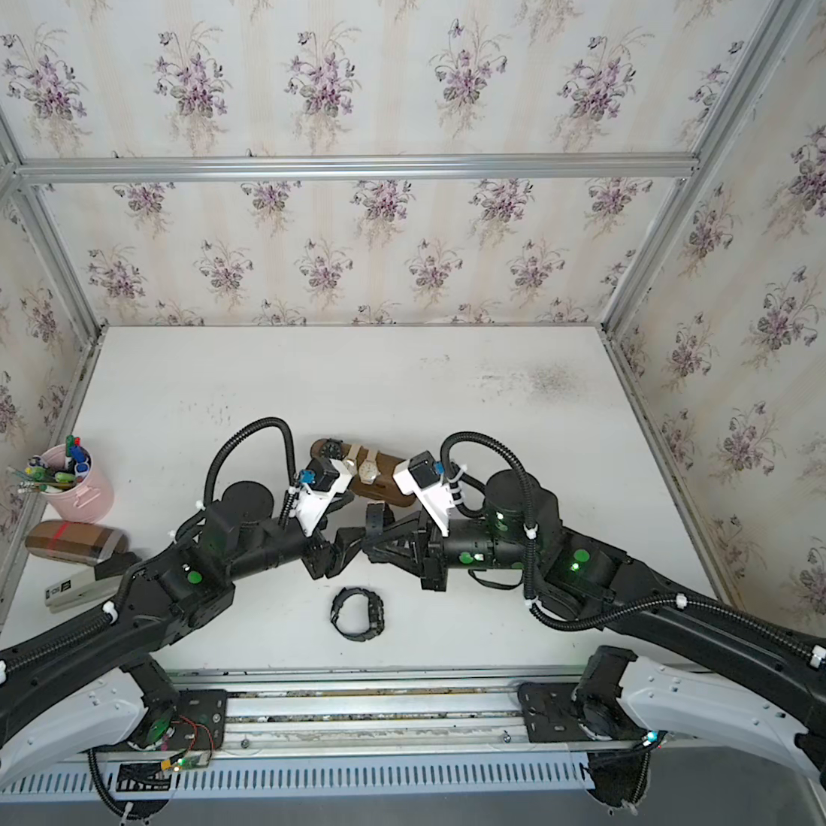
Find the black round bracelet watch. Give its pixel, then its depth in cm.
(376, 624), 78.3 cm
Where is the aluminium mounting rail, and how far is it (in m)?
(451, 712), 0.757 m
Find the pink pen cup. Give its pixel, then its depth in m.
(66, 474), 0.841 m
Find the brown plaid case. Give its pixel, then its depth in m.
(72, 541), 0.866 m
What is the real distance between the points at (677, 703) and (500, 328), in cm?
80.6
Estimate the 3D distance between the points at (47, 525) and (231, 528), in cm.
52.1
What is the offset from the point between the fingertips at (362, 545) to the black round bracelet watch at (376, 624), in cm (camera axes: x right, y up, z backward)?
2.4, -14.6, -11.0
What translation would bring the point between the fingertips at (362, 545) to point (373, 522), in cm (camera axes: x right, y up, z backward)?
1.4, 2.9, 0.5
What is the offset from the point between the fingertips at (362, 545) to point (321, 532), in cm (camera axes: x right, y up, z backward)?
-5.1, 1.7, 0.3
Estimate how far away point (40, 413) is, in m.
1.064
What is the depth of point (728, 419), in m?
0.928
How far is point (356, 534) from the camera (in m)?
0.672
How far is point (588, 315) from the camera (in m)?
1.257
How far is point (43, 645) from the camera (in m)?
0.467
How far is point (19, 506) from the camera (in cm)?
98.5
